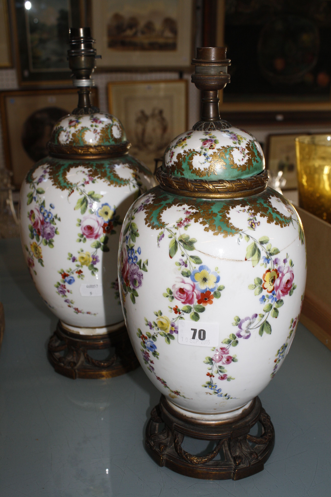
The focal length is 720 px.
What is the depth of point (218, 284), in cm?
67.1
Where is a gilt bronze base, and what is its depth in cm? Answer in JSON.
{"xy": [224, 437], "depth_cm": 76.8}
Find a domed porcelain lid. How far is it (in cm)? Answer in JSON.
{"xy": [214, 154], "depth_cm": 69.1}
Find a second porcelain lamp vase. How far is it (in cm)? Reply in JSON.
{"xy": [211, 289], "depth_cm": 67.2}
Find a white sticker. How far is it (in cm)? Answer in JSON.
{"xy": [198, 333], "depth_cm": 68.8}
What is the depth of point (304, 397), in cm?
89.5
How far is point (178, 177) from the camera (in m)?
0.704
